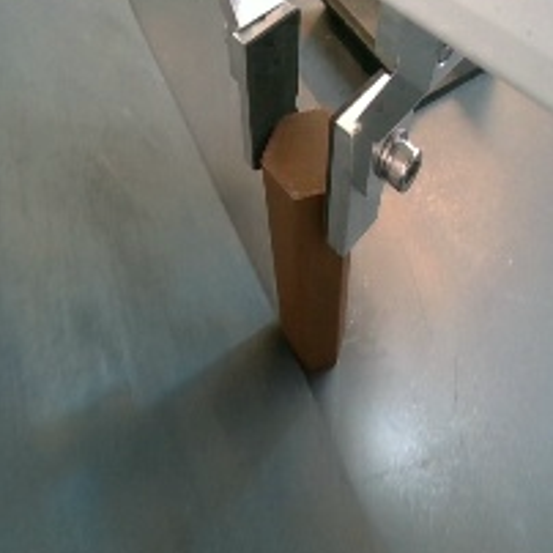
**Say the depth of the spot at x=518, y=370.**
20.8cm.

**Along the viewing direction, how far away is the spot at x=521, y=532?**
17.8cm.

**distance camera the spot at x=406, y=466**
19.3cm.

